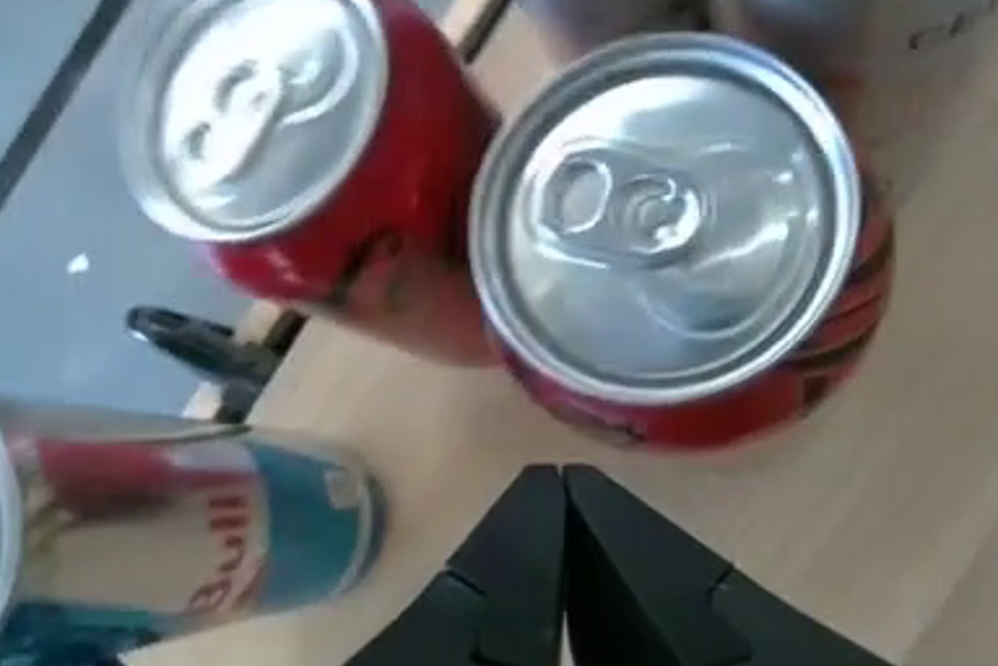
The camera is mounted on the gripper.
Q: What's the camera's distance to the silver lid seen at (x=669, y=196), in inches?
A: 5 in
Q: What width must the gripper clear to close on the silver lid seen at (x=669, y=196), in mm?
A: 53 mm
